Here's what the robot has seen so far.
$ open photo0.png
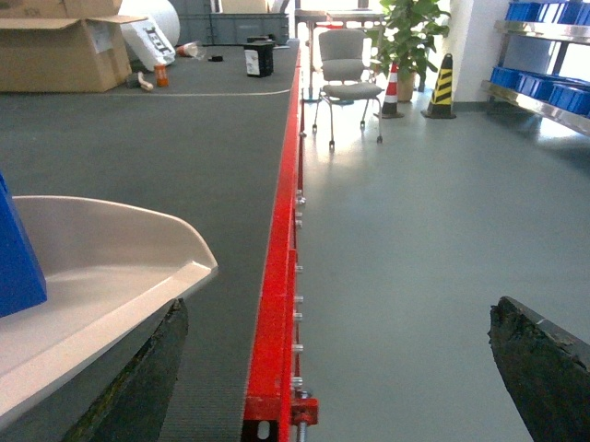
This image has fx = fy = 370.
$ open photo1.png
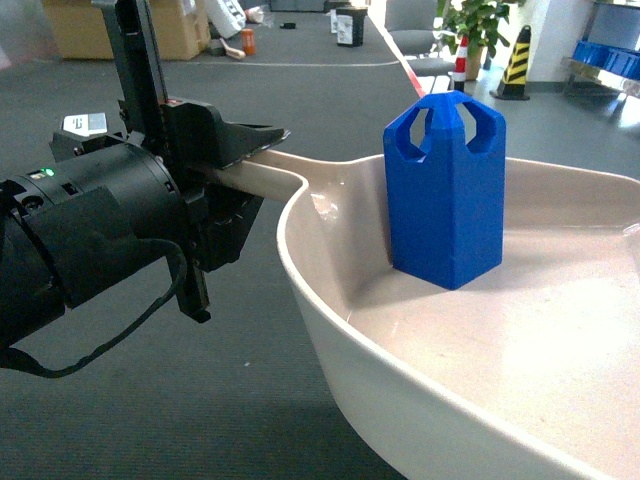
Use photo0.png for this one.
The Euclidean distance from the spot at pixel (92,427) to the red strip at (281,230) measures 51.4 cm.
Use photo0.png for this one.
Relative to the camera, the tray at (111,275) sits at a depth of 25.4 cm.
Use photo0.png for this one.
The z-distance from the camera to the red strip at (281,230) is 57.5 cm.
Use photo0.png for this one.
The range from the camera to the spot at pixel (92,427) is 6.2 cm.
